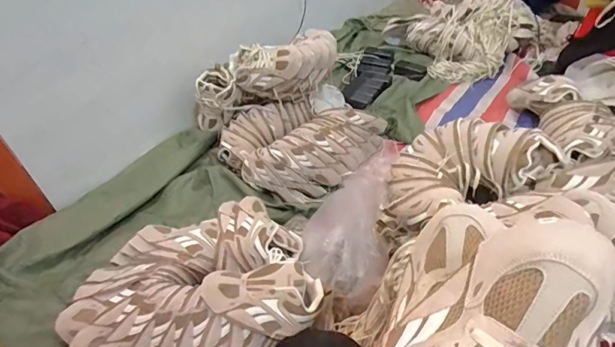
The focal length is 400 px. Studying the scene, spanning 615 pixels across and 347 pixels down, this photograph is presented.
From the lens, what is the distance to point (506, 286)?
269 millimetres

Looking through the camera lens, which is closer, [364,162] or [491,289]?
[491,289]

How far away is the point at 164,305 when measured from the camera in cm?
81.7

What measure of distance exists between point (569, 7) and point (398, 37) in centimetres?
79.5

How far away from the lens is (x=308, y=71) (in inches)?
47.76

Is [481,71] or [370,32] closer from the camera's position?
[481,71]

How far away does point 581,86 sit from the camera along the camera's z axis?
1365 mm

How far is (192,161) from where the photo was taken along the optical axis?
1.311 meters

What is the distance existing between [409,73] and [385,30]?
0.307 metres

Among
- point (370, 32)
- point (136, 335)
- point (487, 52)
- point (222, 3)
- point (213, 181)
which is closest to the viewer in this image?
point (136, 335)

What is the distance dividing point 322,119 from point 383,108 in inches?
12.10

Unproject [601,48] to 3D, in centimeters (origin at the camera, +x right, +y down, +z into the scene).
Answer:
(99.8, -42.2, 136.1)

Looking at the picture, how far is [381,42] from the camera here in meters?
1.768

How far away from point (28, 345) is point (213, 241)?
477 mm

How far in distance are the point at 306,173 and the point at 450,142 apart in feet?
1.483

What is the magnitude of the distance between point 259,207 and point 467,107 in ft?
2.923

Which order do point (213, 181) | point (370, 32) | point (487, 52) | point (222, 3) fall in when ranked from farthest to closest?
point (370, 32) → point (487, 52) → point (222, 3) → point (213, 181)

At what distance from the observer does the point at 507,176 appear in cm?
80.4

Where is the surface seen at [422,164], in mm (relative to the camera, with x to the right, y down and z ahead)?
(243, -18, 843)

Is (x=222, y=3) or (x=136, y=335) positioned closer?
(x=136, y=335)

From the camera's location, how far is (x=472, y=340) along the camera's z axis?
26.8cm

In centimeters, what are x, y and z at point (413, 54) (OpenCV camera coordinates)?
(44.2, -49.8, 167.6)

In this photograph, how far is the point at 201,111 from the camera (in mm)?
1306
